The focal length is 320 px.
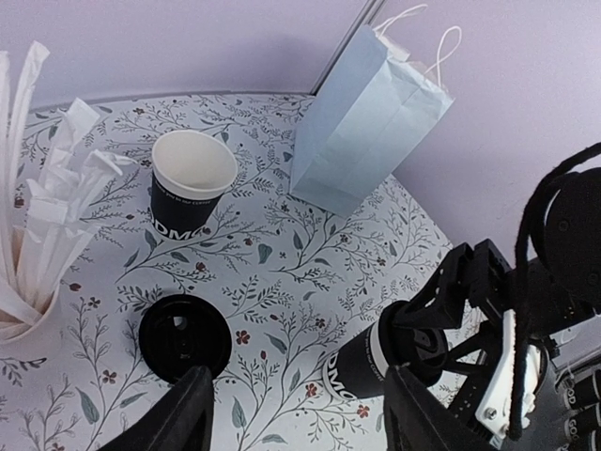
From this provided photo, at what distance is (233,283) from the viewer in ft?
1.184

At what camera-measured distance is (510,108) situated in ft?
1.824

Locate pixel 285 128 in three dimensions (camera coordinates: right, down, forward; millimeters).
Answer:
(-26, -188, 633)

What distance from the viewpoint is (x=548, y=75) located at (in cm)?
47.3

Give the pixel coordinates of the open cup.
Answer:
(193, 183)

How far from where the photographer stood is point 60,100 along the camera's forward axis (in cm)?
39.4

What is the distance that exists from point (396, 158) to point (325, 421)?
35.7cm

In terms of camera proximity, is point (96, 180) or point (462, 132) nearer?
point (96, 180)

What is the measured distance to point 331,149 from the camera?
1.442 ft

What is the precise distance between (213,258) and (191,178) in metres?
0.098

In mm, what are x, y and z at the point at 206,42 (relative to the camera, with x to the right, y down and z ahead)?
(-169, -328, 512)

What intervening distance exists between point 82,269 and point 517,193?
0.785 m

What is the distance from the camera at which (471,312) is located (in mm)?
552

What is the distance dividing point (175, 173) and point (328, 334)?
0.262 meters

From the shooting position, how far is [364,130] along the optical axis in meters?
0.413

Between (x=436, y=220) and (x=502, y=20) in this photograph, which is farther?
(x=436, y=220)

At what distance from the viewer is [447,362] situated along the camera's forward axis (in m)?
0.254

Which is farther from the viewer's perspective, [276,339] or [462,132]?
[462,132]
